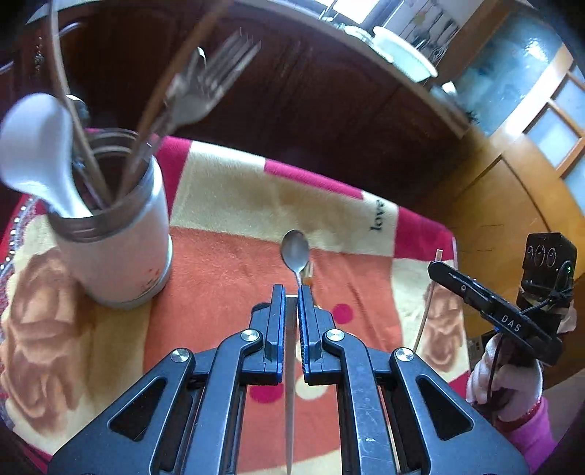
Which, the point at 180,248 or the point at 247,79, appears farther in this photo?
the point at 247,79

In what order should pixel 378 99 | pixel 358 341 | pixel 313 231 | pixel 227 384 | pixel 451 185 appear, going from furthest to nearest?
pixel 451 185 → pixel 378 99 → pixel 313 231 → pixel 358 341 → pixel 227 384

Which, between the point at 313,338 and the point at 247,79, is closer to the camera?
the point at 313,338

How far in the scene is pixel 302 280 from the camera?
0.272 m

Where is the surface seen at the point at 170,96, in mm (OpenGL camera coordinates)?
(-75, 90, -106)

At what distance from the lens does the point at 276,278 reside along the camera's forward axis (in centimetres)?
25.8

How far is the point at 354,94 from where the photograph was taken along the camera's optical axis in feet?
2.469

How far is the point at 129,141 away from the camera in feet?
0.373

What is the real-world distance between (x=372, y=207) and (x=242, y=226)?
204 millimetres

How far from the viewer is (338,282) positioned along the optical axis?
294 mm

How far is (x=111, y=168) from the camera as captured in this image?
11.8 cm

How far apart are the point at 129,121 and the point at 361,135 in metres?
1.081

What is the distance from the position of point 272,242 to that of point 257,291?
0.220 feet

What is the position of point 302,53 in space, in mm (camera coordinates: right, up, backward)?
(45, 671, -607)

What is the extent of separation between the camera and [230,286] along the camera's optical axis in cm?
22.9

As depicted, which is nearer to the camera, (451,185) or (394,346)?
(394,346)

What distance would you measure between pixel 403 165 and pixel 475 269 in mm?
663

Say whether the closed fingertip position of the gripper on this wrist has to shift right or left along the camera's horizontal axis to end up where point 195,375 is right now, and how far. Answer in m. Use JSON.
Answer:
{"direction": "left", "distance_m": 0.031}

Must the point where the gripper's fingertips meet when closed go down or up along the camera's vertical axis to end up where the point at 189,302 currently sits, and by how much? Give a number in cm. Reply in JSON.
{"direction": "down", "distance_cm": 2.7}

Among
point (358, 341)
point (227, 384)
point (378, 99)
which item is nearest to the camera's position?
point (227, 384)

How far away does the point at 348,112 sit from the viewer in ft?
2.711

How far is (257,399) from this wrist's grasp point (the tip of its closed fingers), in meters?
0.132

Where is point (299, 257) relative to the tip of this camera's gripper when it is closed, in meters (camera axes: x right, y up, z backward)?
(0.013, 0.012, -0.152)

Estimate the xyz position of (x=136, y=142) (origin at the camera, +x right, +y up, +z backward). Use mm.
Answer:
(-98, 62, -111)

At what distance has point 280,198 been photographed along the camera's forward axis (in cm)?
28.2

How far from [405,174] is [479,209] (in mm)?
479

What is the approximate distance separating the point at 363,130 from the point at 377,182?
36.6 centimetres
